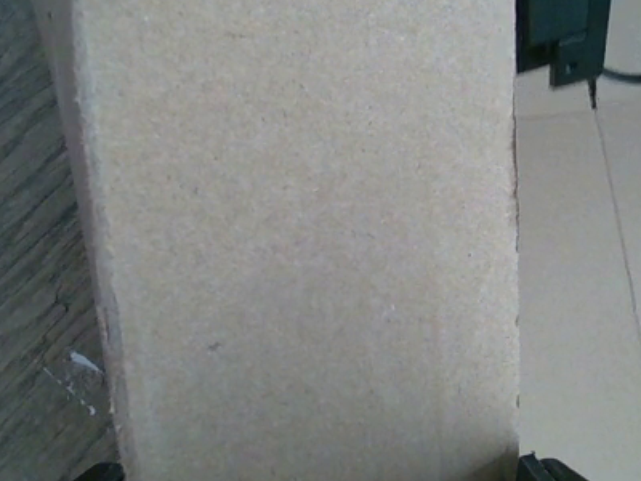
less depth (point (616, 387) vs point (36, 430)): Point (36, 430)
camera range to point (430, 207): 8.1 centimetres
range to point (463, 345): 8.4 centimetres
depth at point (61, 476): 21.6 centimetres
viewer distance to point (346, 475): 7.9 centimetres
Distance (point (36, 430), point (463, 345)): 18.4 centimetres
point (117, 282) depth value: 6.9 centimetres
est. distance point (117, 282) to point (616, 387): 29.0 centimetres
